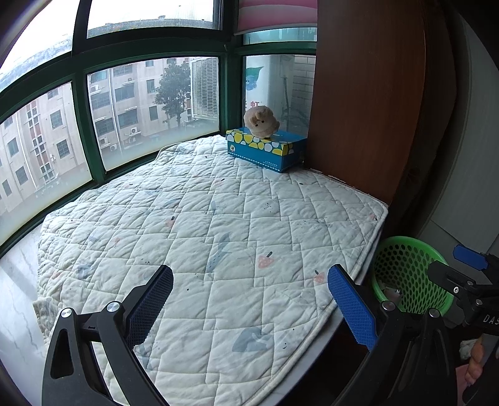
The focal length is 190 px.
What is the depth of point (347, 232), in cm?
34.8
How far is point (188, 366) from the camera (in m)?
0.17
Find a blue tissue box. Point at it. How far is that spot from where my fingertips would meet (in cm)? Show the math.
Where the fingertips would meet: pixel (248, 262), depth ~ 13.1 cm
Blue tissue box: pixel (281, 151), depth ~ 49.2 cm
Forward = object depth - fingertip depth = 49.2 - 13.1 = 36.1 cm
Right of the fingertips ~ 8.7 cm
Down from the fingertips ~ -19.8 cm
Straight-line distance = sqrt(forward**2 + right**2 + down**2) = sqrt(36.1**2 + 8.7**2 + (-19.8)**2) = 42.1 cm
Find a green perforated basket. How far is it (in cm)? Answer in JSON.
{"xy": [401, 261], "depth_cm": 42.6}
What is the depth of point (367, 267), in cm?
29.3
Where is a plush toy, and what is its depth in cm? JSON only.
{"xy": [260, 120], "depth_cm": 46.1}
